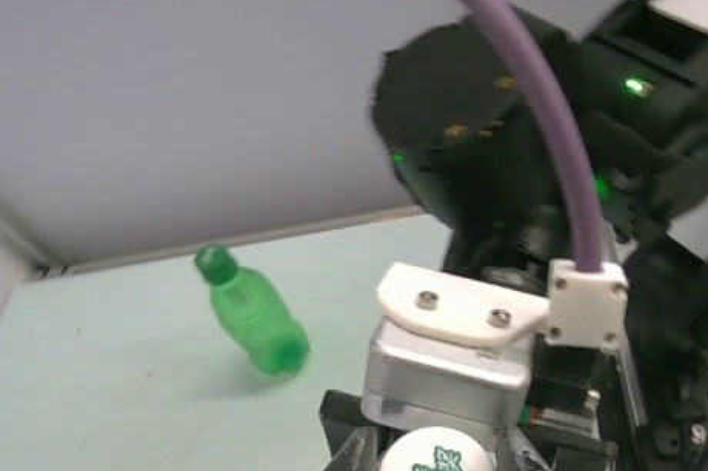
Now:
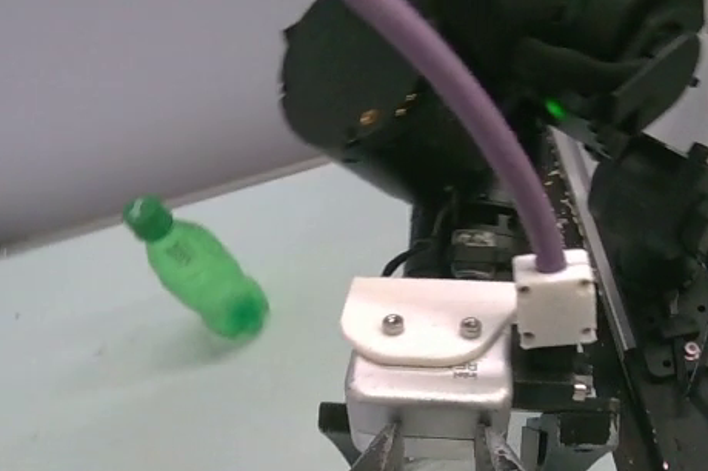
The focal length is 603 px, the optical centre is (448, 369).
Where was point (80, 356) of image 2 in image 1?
[131, 375]
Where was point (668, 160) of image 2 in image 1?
[690, 263]
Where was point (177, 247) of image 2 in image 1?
[236, 288]
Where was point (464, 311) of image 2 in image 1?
moved
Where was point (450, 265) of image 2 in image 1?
moved
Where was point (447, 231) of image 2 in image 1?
moved
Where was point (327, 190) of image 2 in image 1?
[373, 245]
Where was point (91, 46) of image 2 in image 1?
[179, 102]
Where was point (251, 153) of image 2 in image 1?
[307, 203]
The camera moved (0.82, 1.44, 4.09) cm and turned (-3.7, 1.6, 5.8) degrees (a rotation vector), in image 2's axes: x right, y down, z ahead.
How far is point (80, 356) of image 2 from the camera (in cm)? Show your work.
Match in image 1: (131, 375)
Lens distortion: small
With the camera's turn undone = (131, 375) rotated by (3.7, -1.6, -5.8) degrees = (110, 369)
Disparity in x = 110 - 80 = 30 px
Pixels from centre = 110 - 448 = -338 px
Depth = (focal length * move right - pixels from centre * move ahead) / disparity = (603 * 0.82 - (-338) * 4.09) / 30 = (494.46 - (-1382.42)) / 30 = 1876.88 / 30 = 62.6 cm
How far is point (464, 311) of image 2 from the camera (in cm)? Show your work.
Match in image 1: it moved, so can't triangulate
Depth: about 15.8 cm
